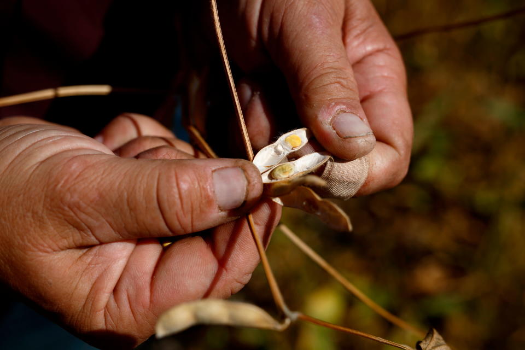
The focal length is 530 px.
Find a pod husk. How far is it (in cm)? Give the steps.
Location: (215, 316)
Edge pixels: (158, 318), (289, 319)
Size in pixels = sqrt((289 - 158)^2 + (319 - 318)^2) = 131 px
Real size ≈ 4.6 cm
Distance from the camera = focal length * real size / size in pixels = 530 * 4.6 / 131 = 18.6 cm
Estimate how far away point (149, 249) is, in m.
0.257
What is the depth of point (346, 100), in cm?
26.5
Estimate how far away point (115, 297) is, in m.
0.251
